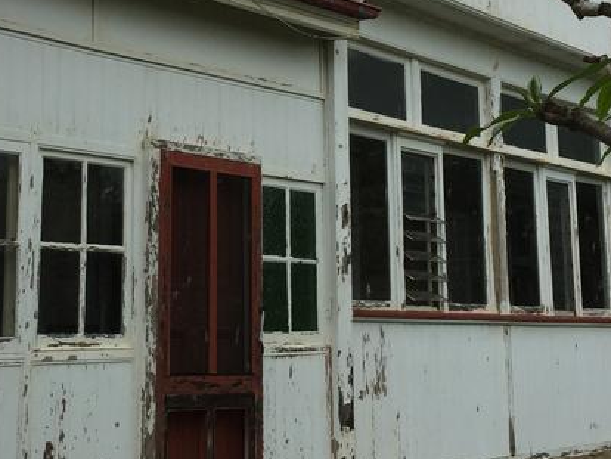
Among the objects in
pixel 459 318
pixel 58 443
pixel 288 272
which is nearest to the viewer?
pixel 58 443

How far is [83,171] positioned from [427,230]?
10.1 feet

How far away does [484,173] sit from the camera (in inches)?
315

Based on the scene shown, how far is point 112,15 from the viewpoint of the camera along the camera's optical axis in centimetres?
547

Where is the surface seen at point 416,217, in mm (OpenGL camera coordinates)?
(855, 91, -7325)

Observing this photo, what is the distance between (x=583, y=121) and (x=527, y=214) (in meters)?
5.97

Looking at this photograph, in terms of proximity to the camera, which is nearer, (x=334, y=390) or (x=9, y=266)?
(x=9, y=266)

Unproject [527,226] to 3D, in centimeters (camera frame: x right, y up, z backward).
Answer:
(197, 3, -844)

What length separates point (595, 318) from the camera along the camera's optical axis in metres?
8.82

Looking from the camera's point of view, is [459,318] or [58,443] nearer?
[58,443]

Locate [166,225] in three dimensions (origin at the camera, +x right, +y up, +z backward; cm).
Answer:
(-80, 3, -547)

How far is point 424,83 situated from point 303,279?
219cm

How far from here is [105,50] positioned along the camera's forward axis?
5.38 meters

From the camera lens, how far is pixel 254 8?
19.5 ft

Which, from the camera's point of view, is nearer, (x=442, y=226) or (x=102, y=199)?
(x=102, y=199)

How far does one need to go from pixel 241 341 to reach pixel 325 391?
0.76 m

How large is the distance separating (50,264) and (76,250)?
0.53 feet

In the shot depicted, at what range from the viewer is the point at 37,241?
4988mm

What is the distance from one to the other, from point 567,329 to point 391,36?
316 centimetres

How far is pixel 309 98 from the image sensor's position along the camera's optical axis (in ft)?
21.2

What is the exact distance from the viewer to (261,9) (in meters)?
5.96

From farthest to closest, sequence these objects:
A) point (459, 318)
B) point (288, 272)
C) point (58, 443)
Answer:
point (459, 318) → point (288, 272) → point (58, 443)

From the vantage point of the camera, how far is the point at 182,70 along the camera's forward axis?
5.75 m
